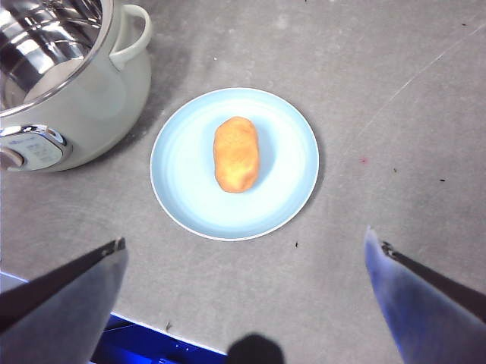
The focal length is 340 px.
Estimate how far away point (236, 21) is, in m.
0.514
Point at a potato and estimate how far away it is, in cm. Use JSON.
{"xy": [236, 154], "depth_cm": 36.8}
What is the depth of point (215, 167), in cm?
38.2
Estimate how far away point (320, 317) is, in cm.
35.6
